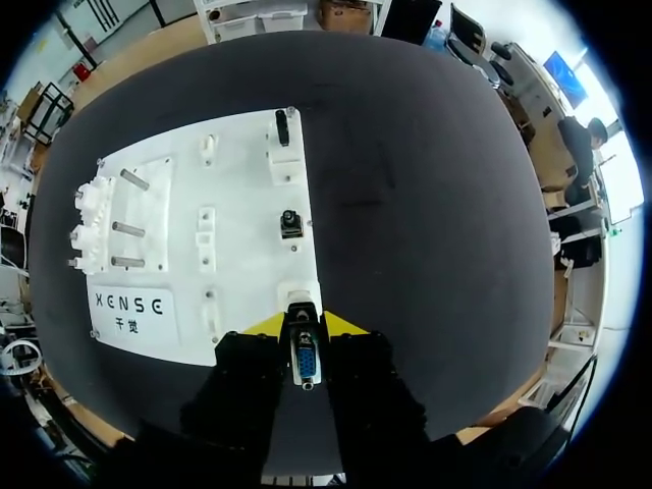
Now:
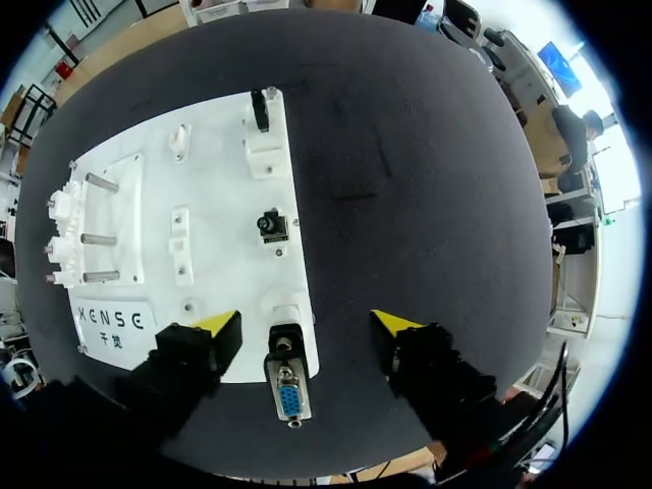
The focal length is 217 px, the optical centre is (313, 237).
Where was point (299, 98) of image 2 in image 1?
[313, 116]
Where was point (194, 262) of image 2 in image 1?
[217, 254]
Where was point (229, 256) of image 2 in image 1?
[250, 250]
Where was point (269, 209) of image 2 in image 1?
[288, 209]
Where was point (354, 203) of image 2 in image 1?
[360, 209]
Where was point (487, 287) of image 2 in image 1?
[484, 291]
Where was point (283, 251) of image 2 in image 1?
[298, 247]
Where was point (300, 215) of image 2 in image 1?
[312, 217]
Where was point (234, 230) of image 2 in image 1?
[256, 228]
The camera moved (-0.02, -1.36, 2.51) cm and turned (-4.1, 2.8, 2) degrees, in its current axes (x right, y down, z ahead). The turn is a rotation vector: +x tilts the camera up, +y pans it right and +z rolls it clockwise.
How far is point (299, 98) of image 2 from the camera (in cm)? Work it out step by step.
In image 1: (313, 116)
Lens distortion: too large to triangulate
Estimated depth ≈ 17.5 cm
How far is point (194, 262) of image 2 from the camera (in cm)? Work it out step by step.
In image 1: (217, 254)
Lens distortion: too large to triangulate
Estimated depth ≈ 14.6 cm
